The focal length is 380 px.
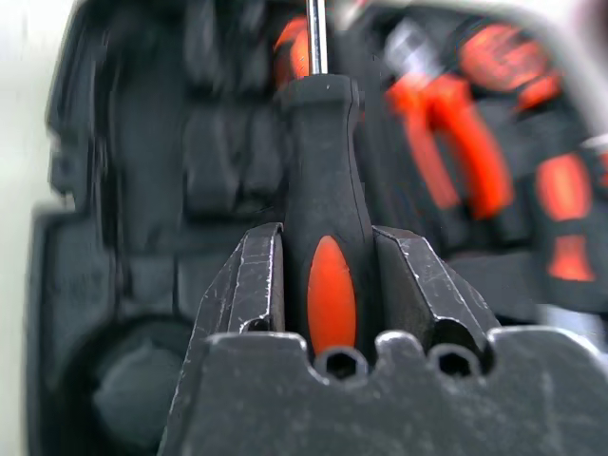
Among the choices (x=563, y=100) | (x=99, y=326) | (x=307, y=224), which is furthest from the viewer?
(x=563, y=100)

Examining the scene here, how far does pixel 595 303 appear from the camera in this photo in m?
0.18

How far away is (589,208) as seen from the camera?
0.19 metres

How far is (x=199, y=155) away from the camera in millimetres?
167

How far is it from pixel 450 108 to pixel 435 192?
2.16 inches

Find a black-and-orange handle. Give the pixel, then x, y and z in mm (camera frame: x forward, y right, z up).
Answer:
(325,218), at (86, 6, 1)

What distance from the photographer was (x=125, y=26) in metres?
0.19

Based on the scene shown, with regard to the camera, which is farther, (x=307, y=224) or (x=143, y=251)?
(x=143, y=251)

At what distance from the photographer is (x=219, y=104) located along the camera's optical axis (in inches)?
7.14

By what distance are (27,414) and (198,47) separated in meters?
0.17

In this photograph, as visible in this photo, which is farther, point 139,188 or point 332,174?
point 139,188

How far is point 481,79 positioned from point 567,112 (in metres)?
0.06

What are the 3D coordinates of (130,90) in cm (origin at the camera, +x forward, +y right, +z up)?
(18.4, -8.2, 6.5)

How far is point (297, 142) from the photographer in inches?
3.75

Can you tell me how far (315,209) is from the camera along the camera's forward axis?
0.287 feet

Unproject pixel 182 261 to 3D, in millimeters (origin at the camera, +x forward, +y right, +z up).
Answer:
(154, -47, -15)

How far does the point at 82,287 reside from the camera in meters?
0.14

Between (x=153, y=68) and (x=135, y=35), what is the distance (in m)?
0.02
